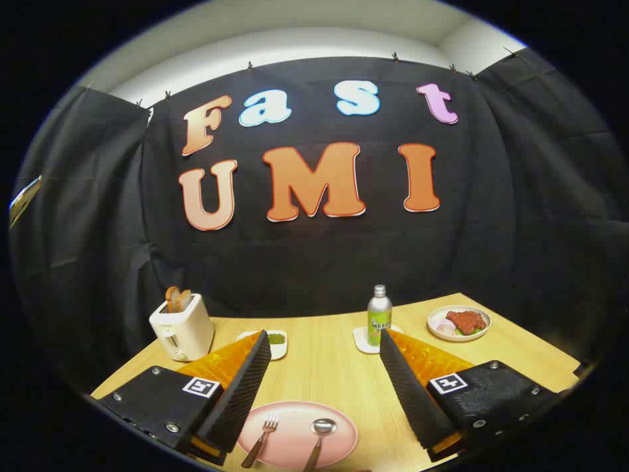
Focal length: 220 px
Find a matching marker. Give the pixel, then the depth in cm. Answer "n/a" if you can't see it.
[448, 383], 5.6 centimeters

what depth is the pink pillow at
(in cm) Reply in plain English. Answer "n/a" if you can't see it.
n/a

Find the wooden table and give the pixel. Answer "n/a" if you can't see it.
[325, 369]

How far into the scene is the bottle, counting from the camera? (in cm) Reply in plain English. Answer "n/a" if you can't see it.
It's 45.0 centimeters away.

